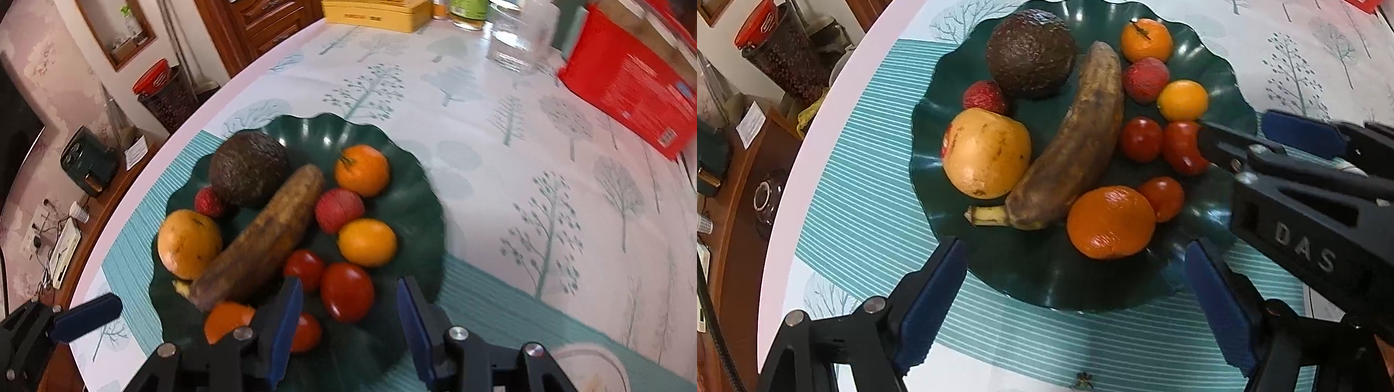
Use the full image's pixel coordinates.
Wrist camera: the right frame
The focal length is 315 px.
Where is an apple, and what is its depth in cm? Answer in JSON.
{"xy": [985, 151], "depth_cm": 15.7}
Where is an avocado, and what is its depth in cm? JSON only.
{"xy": [1031, 52], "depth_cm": 18.1}
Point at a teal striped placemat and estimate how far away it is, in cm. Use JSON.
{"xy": [870, 180], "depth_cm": 20.8}
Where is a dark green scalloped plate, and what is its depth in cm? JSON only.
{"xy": [1223, 88], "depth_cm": 21.8}
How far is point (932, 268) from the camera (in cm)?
8.6
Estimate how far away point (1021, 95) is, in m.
0.207
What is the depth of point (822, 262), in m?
0.179
